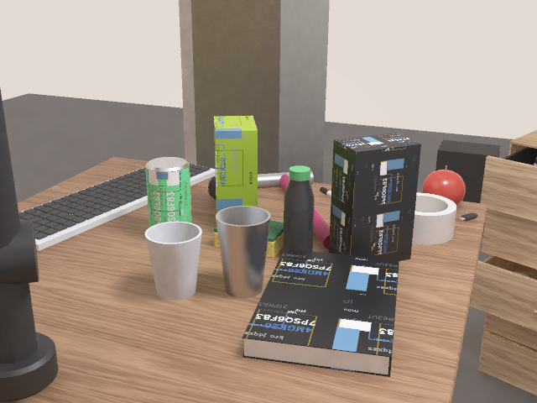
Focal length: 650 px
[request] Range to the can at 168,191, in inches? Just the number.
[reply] 38.2
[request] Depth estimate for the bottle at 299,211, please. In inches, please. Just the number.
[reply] 36.1
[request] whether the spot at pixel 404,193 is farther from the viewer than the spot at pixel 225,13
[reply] no
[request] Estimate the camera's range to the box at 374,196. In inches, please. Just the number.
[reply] 35.3
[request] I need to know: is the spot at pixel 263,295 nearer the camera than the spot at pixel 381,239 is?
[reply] yes
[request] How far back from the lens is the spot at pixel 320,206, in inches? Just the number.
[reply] 45.5
